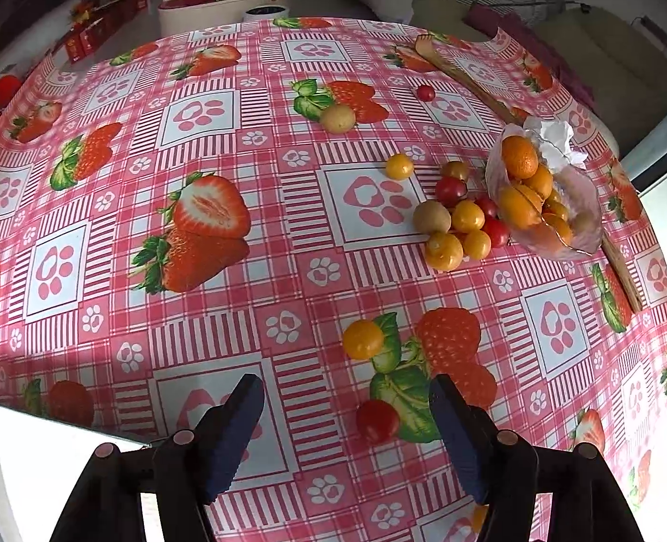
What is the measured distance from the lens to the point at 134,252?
6.44 inches

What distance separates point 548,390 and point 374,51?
1.353 feet

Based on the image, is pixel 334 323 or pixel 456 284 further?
pixel 456 284

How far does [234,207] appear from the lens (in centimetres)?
18.4

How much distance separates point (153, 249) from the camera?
166 millimetres

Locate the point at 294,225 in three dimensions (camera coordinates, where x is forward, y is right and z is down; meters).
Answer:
(0.184, -0.025, -0.029)

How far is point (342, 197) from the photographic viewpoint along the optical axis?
0.649ft

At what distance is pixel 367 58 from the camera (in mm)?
292

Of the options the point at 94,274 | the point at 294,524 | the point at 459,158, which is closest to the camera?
the point at 294,524

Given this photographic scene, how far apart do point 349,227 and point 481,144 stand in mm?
184

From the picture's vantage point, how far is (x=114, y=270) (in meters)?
0.16

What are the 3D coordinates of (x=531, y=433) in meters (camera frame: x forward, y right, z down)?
(0.148, 0.138, 0.110)

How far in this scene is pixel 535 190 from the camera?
0.670 feet

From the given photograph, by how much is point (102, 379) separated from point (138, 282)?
65 mm

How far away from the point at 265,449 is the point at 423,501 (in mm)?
97

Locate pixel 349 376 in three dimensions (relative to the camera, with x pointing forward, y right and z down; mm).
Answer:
(153, 8, 57)

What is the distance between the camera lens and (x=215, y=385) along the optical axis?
140 mm

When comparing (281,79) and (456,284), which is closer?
(456,284)

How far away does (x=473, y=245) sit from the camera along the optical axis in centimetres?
18.4

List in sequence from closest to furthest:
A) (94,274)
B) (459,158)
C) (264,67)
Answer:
(94,274)
(459,158)
(264,67)

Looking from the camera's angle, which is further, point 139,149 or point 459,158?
point 459,158

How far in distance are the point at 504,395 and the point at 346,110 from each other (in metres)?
0.23

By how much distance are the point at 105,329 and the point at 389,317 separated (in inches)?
6.98
